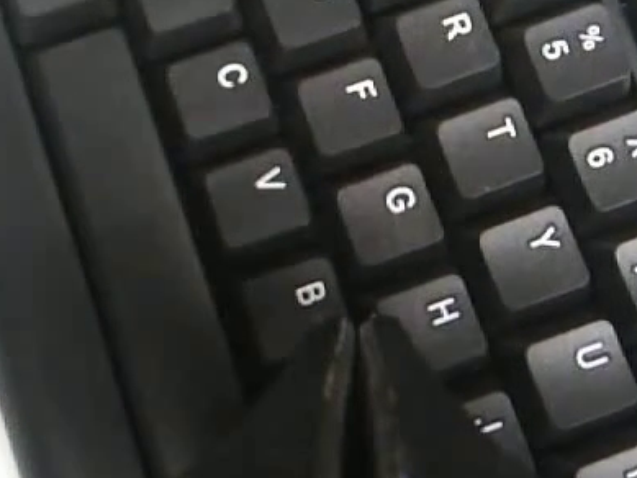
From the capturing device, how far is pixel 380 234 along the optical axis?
0.127 metres

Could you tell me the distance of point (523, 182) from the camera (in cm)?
12.7

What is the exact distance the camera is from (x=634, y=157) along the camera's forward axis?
127 millimetres

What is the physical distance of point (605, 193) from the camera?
12.6 centimetres

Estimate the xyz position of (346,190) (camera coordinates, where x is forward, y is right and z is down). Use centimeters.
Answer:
(12.8, 0.4, -0.8)

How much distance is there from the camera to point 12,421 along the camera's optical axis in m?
0.134

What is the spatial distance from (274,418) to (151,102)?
6.7cm

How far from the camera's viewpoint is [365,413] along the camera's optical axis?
96mm

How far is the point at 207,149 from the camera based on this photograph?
0.429 feet

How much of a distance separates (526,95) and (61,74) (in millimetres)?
76

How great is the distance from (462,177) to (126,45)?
2.32 inches

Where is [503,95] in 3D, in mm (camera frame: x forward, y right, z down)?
(130, 30, -24)

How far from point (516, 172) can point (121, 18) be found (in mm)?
70

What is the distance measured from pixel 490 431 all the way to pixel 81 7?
0.309 feet

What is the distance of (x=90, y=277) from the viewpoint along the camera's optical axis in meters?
0.131

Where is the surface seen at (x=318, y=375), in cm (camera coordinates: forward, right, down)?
(9.6, 0.0, 1.6)

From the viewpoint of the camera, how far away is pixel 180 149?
0.131 meters
